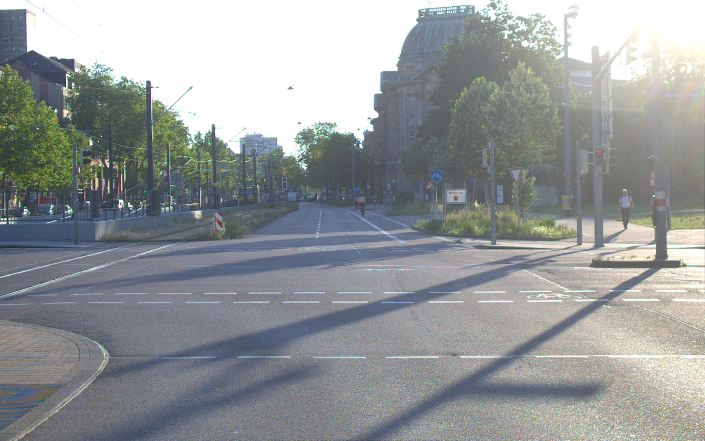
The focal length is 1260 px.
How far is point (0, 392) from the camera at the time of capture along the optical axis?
9.83 meters

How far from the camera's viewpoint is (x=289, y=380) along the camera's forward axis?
10608 mm

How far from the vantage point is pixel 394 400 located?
31.3ft

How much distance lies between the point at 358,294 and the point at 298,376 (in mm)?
9127

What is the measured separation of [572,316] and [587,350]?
3.33 meters

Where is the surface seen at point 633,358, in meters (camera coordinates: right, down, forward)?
(2.71, 1.35, 12.02)

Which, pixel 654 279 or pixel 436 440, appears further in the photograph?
pixel 654 279

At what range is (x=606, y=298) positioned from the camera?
1877 centimetres

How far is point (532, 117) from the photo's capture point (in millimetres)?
55065

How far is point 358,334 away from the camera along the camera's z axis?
45.9 ft

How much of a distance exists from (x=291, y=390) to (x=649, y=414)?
2.80 meters

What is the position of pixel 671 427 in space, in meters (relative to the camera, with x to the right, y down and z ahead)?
(2.16, 1.41, 8.43)

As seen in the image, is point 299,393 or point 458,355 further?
point 458,355

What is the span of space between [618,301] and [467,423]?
10.0 metres

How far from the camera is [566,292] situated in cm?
1974

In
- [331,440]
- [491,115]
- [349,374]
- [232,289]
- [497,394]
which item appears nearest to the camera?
[331,440]

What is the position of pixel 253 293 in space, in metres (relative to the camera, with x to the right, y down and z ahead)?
(-1.54, 1.22, 20.02)

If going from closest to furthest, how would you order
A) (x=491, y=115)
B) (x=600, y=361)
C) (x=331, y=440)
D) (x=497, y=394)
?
(x=331, y=440), (x=497, y=394), (x=600, y=361), (x=491, y=115)

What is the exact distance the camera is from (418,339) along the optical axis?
1357 centimetres

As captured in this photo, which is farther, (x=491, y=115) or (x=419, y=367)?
(x=491, y=115)

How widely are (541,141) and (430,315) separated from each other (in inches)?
1578

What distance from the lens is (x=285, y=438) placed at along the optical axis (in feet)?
26.5

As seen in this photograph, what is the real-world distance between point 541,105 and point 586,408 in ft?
153
